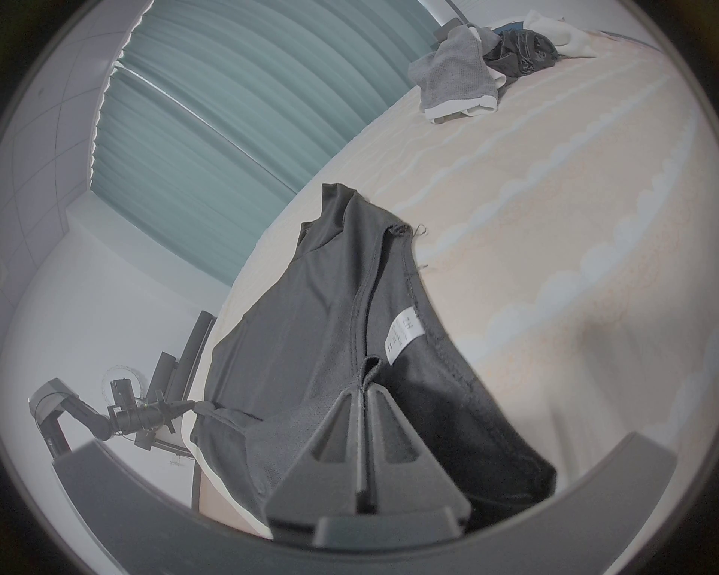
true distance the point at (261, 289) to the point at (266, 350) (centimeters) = 24.8
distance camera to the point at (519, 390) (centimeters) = 5.9
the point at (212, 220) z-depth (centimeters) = 163.4
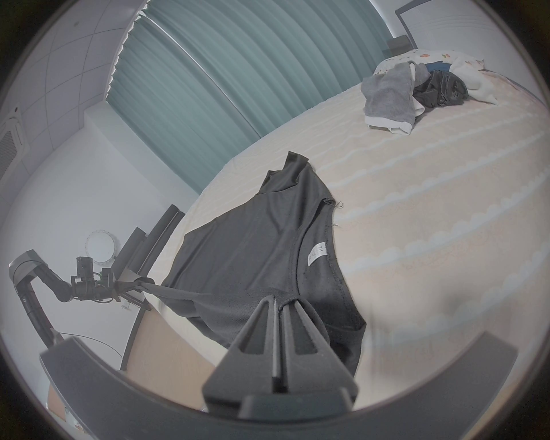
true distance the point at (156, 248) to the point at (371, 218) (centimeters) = 248.9
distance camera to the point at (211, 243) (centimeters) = 40.1
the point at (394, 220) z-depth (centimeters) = 14.7
